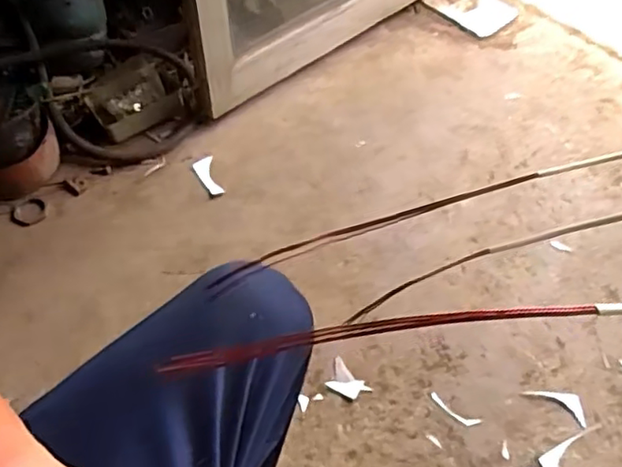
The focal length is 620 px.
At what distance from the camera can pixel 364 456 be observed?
85.6 centimetres

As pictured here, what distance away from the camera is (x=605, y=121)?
3.926ft

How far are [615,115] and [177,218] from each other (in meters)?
0.861

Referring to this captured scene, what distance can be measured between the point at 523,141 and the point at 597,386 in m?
0.483

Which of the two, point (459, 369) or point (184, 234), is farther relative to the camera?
point (184, 234)

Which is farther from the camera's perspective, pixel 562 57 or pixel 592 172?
pixel 562 57

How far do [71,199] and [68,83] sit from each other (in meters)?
0.281

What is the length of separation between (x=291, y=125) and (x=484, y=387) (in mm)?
599

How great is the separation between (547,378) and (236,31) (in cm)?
81.1

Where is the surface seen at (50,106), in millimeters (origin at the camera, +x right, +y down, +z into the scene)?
(-489, -239, 1150)

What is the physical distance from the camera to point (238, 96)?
47.59 inches

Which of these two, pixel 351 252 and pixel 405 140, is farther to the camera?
pixel 405 140

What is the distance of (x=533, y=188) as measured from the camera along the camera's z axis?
1118mm

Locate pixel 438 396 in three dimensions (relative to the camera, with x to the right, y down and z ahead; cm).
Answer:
(18.7, 23.9, 90.6)

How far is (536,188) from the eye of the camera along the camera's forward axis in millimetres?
1118

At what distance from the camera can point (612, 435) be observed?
2.853ft

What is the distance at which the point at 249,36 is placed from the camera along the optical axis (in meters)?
1.186

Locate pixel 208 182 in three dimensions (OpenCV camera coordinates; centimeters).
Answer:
(-18.6, -9.2, 111.7)

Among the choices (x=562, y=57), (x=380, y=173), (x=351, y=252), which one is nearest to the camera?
(x=351, y=252)

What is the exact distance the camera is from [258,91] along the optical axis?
1.226m

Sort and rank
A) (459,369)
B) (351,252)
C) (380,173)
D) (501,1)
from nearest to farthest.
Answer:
1. (459,369)
2. (351,252)
3. (380,173)
4. (501,1)

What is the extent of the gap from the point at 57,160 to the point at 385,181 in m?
0.609

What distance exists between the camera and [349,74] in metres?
1.304
